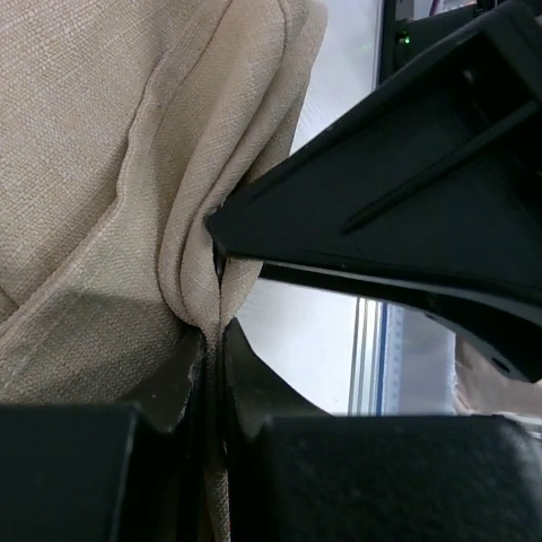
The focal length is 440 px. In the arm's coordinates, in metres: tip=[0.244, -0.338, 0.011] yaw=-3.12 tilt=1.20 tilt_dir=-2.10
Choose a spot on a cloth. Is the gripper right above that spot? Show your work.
Cloth: pixel (46, 149)
Spot straight below the gripper: (197, 327)
Offset right in the picture ≈ -0.061 m
Offset up in the picture ≈ 0.045 m
Picture right, in the arm's axes = (cos(yaw), sin(yaw)) = (cos(-3.12), sin(-3.12)) = (-1.000, -0.022)
Picture up, in the arm's axes = (-sin(yaw), cos(yaw)) = (0.022, -1.000)
Move = offset right × picture right + offset up × picture up = -0.061 × (-1.000, -0.022) + 0.045 × (0.022, -1.000) = (0.062, -0.044) m
Target = tip + move = (0.244, -0.338) + (0.062, -0.044) = (0.306, -0.382) m
Length of the move = √(0.062² + (-0.044)²) = 0.076 m
Lined up (within 0.02 m)? 0.076 ≥ 0.02, so no
